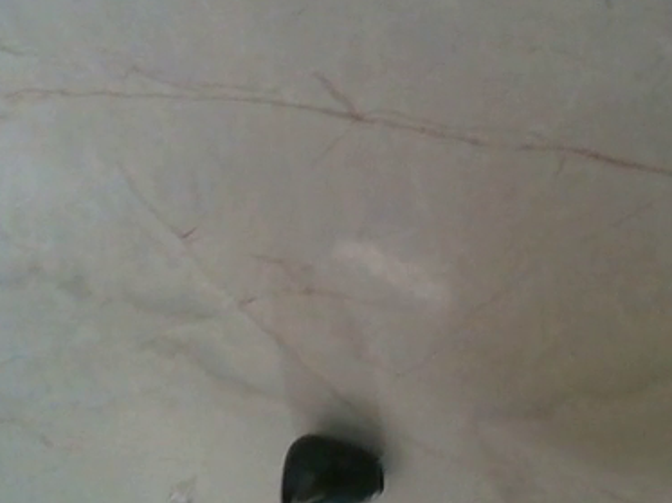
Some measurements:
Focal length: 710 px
Looking at the point at (281, 199) and the worktop at pixel (534, 125), what sits nearer the lens is the worktop at pixel (534, 125).
The distance between the camera and the point at (501, 87) comes out to 86 mm.
distance from the point at (606, 238) to the point at (352, 134) is roughly 36 mm
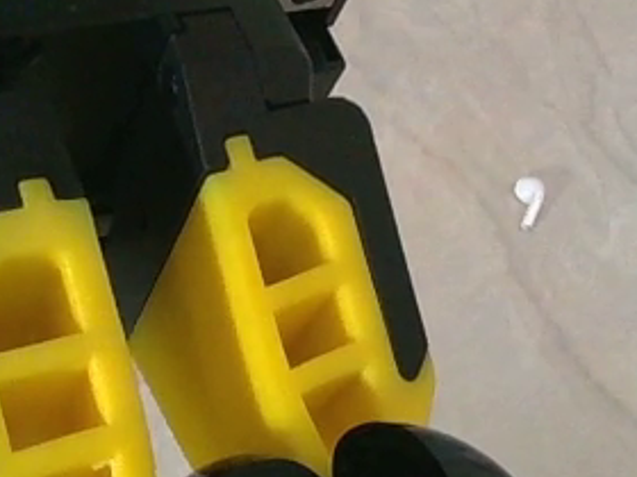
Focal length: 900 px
Looking at the point at (465, 398) and the earbud at pixel (531, 194), what sits nearer the lens is the point at (465, 398).
The distance between the camera and the point at (547, 35) comes out to 597 mm.
distance from the point at (465, 398) to the earbud at pixel (531, 194) is roughly 138 mm
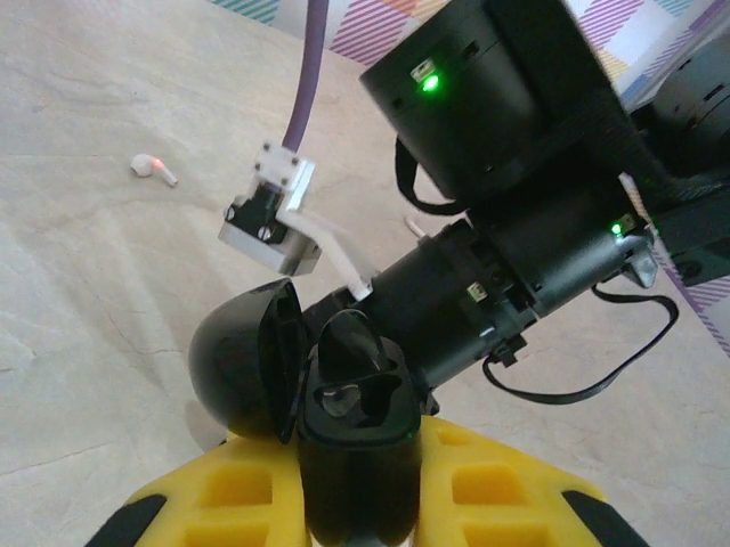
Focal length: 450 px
Looking at the point at (488, 156) and the point at (92, 309), what sits nearer the lens is the point at (488, 156).
The distance between the camera and the point at (615, 231) comes out to 164 mm.
distance from the point at (485, 303) to the point at (92, 309) is roughly 212 mm
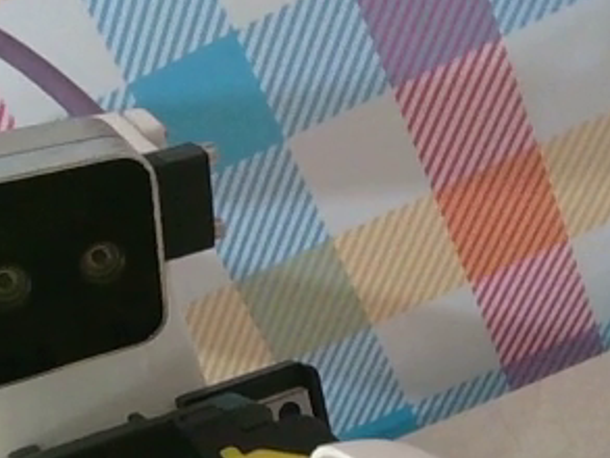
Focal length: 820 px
Looking at the point at (103, 371) and the point at (327, 44), what sits nearer the lens is the point at (103, 371).
The distance between the camera and the point at (544, 292) comes out to 691 mm.
distance from the point at (46, 421) to the point at (327, 44) is roughly 476 mm
